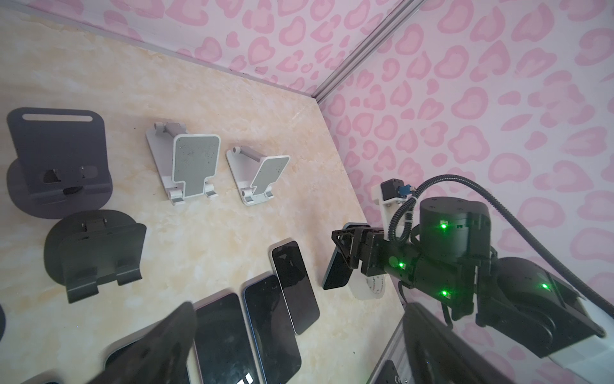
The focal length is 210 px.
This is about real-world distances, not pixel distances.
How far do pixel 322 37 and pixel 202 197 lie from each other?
50.0cm

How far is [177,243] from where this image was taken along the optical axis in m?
0.31

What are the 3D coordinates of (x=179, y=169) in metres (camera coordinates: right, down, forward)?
(-0.164, -0.028, 0.292)

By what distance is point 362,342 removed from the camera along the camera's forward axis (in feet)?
1.56

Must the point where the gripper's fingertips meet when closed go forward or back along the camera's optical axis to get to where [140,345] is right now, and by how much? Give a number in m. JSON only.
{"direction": "back", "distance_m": 0.027}

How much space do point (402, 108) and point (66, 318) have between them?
0.76 meters

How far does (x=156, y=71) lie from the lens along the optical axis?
386 mm

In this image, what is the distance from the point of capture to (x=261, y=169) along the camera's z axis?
35.8 cm

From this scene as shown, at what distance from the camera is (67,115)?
0.626 feet

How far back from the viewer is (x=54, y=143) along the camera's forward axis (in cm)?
19.3

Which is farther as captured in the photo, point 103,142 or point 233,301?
point 233,301

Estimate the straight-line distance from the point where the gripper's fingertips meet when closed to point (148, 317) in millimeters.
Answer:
262

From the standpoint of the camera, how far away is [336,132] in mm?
791

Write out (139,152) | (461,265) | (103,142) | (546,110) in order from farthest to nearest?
(546,110)
(139,152)
(461,265)
(103,142)

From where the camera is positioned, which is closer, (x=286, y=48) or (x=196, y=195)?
(x=196, y=195)

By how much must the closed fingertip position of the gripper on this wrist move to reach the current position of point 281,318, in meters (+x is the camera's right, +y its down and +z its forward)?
(-0.031, 0.150, 0.268)

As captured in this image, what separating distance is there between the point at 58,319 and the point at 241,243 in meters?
0.22

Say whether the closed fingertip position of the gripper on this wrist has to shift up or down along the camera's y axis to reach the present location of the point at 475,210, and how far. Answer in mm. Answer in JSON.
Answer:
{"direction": "up", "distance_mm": 30}

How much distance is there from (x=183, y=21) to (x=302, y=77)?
0.36 m

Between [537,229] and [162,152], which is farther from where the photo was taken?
[537,229]

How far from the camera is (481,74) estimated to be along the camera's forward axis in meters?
0.50

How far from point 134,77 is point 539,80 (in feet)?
2.54

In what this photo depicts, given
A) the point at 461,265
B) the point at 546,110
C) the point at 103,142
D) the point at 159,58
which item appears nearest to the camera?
the point at 103,142

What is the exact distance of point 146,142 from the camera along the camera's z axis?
12.93 inches

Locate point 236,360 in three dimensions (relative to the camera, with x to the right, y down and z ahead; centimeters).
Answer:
(-8.8, 21.9, 29.7)

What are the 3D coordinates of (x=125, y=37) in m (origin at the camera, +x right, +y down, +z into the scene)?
(-0.309, -0.256, 0.379)

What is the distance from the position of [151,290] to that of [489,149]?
0.72 meters
